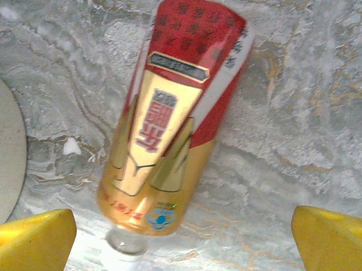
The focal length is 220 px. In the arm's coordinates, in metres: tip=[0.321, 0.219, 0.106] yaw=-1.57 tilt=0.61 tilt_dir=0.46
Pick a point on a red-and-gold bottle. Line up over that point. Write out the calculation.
Red-and-gold bottle: at (170, 125)
Spot straight below the gripper: (216, 188)
Offset right in the picture ≈ -0.013 m
Offset up in the picture ≈ 0.044 m
Picture right, in the arm's axes = (cos(yaw), sin(yaw)) = (cos(-1.57), sin(-1.57)) = (0.001, -1.000)
Picture up, in the arm's axes = (-sin(yaw), cos(yaw)) = (1.000, 0.001)
Move = offset right · picture right + offset up · picture up = -0.013 · (0.001, -1.000) + 0.044 · (1.000, 0.001) = (0.044, 0.013) m
New position = tip + move = (0.321, 0.219) + (0.044, 0.013) = (0.365, 0.232) m
Length of the move = √(0.044² + 0.013²) = 0.046 m
Lined up before moving (within 0.02 m)? 0.046 ≥ 0.02, so no
